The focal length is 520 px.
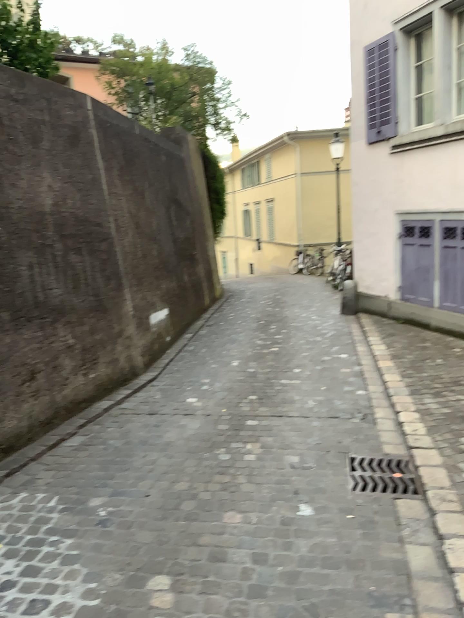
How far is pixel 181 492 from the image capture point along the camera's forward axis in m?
2.90

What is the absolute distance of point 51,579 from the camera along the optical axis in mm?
2211

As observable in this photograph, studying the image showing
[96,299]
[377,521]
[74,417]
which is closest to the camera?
[377,521]

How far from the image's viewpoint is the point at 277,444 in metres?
3.51

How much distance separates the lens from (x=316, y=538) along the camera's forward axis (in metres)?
2.42

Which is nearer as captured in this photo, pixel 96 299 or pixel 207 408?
pixel 207 408

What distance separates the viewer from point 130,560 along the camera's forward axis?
2312mm

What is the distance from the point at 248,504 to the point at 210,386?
7.00ft

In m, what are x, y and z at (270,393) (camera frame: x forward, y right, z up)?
(4.55, 0.33, -0.76)

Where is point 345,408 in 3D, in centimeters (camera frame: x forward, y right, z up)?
(412, 90, -80)

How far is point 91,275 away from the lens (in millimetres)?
4648

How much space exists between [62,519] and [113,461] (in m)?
0.69

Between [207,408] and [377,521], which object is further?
[207,408]

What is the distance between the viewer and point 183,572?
2215 mm

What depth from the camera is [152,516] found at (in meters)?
2.66

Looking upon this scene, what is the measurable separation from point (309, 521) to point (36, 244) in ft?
9.14

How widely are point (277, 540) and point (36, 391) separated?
217 cm

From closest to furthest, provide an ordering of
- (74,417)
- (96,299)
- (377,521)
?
(377,521), (74,417), (96,299)

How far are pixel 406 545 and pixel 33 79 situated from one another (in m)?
4.03

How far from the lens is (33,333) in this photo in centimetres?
381

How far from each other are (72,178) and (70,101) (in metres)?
0.66

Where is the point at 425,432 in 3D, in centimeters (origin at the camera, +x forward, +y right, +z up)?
(355, 132, -86)
